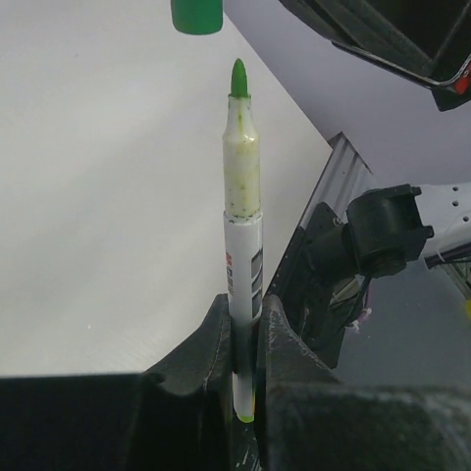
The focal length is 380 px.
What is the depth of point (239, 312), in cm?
11.0
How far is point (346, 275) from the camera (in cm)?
45.8
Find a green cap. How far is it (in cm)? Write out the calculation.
Location: (196, 15)
Edges: (172, 17), (223, 17)
Size in pixels = 223 − 172 = 51 px
Real size ≈ 1.1 cm
Depth = focal length × real size / size in pixels = 380 × 1.1 / 51 = 8.2 cm
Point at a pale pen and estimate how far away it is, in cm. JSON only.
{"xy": [243, 245], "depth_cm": 9.6}
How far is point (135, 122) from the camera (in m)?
0.38
